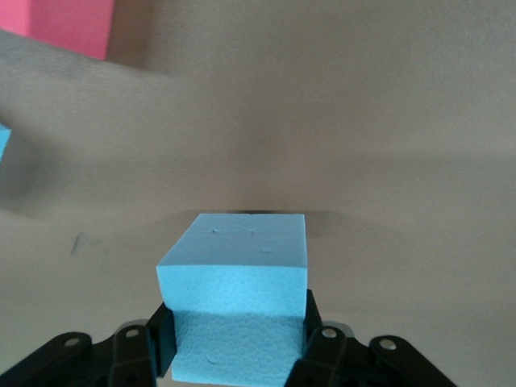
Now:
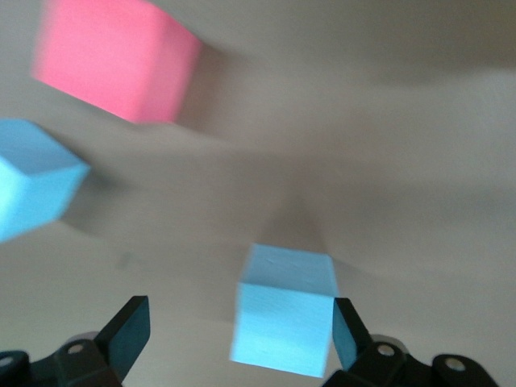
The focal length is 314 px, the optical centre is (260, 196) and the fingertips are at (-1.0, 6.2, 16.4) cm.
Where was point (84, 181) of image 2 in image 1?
[7, 149]
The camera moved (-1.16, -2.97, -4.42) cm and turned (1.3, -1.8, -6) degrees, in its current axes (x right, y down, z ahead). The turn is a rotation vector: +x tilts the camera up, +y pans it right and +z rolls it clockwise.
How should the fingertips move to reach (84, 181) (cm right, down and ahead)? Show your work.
Same point in image 1: (7, 149)
Lens distortion: small
With the camera's turn undone = (7, 149) rotated by (-1.3, 1.8, 6) degrees = (30, 132)
Disparity in x = 30 − 84 = -54 px
Pixels from centre = 30 − 260 = -230 px
Depth = (focal length × move right − pixels from centre × move ahead) ÷ disparity = (314 × (-1.16) − (-230) × (-4.42)) ÷ (-54) = (-364.24 − 1016.6) ÷ (-54) = -1380.84 ÷ (-54) = 25.6 cm
Right of the camera ≈ -14.5 cm
Down from the camera ≈ -1.3 cm
From the fingertips = (right, down, depth) − fingertips = (-14.5, -1.3, 25.6) − (-1.0, 6.2, 16.4) = (-13.5, -7.5, 9.2) cm
Would the fingertips close on that exact spot? no
